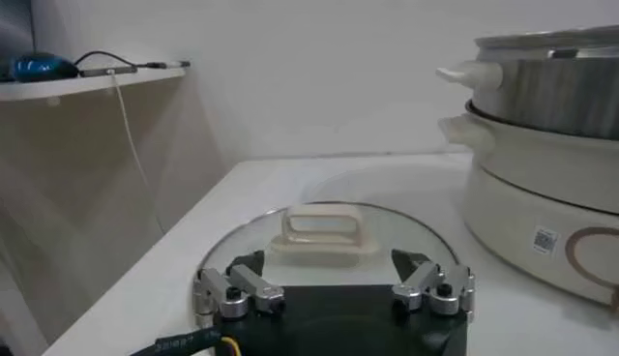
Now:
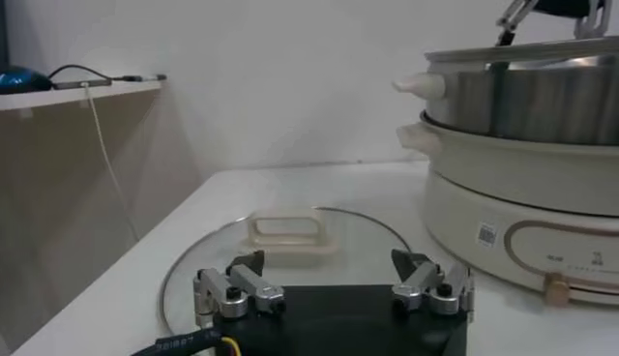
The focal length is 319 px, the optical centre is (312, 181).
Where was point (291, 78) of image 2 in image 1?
[319, 66]
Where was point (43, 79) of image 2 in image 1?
[69, 66]
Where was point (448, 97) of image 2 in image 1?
[504, 87]
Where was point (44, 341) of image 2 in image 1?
[79, 336]
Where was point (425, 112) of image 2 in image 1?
[471, 102]
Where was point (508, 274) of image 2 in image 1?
[566, 283]
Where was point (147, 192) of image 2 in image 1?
[170, 180]
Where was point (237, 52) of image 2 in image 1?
[263, 38]
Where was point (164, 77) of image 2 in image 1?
[188, 64]
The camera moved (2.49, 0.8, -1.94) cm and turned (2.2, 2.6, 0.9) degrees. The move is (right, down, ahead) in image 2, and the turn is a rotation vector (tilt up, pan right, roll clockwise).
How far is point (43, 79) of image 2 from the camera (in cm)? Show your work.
Same point in image 1: (69, 66)
Lens distortion: small
With the camera's turn undone = (69, 66) rotated by (-2.2, -2.6, -0.9) degrees = (47, 80)
Shift in x = 47 − 43 = 4 px, too small to triangulate
Depth by eye ≈ 49.1 cm
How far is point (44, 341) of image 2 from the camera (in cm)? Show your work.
Same point in image 1: (79, 336)
Lens distortion: small
With the camera's turn undone = (79, 336) rotated by (-2.2, -2.6, -0.9) degrees = (54, 361)
Shift in y = 361 − 341 = 20 px
Pixels from centre = 361 − 181 = 180 px
Depth = (focal length × move down − pixels from centre × move ahead) / shift = (319 × 0.8 − 180 × (-1.94)) / 20 = (255.2 − (-349.2)) / 20 = 604.4 / 20 = 30.2 cm
